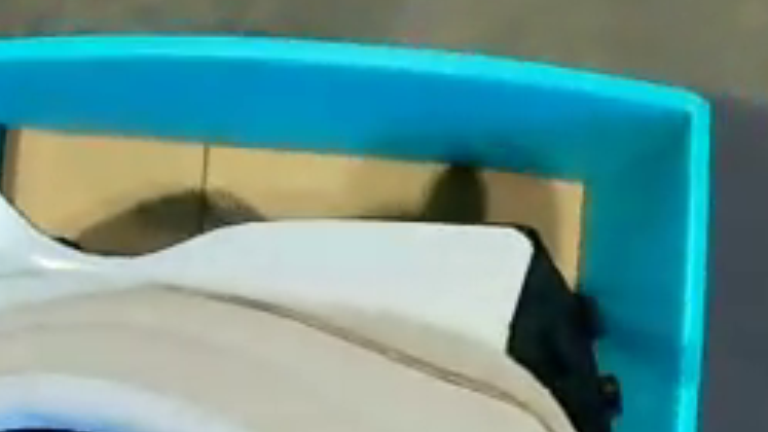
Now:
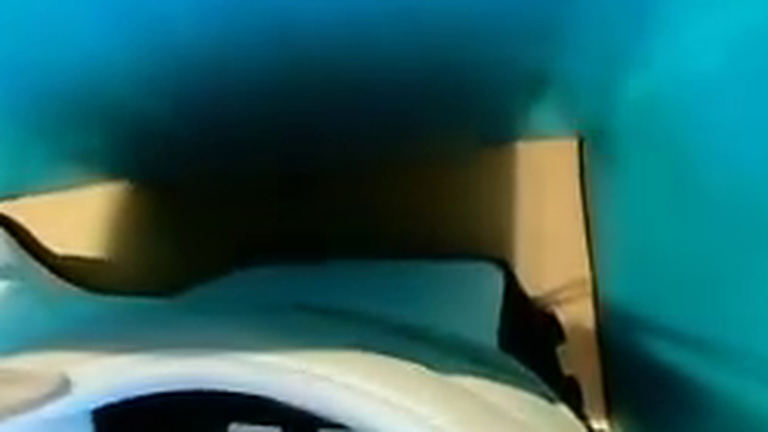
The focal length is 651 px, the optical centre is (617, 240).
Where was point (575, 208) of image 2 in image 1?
[577, 220]
